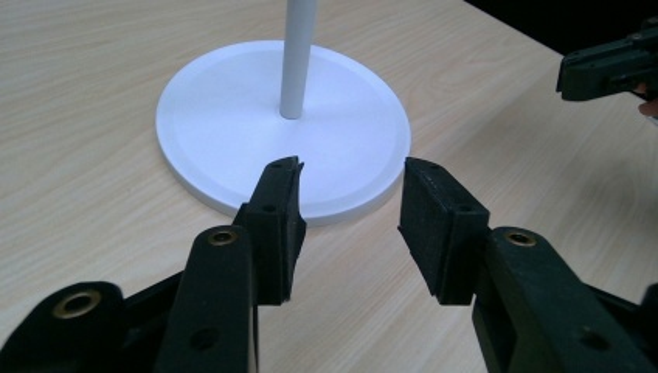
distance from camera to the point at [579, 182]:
31 cm
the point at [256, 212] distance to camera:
8 cm
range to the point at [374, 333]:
20 cm
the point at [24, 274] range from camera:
19 cm
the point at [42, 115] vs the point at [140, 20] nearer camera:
The point at [42, 115]
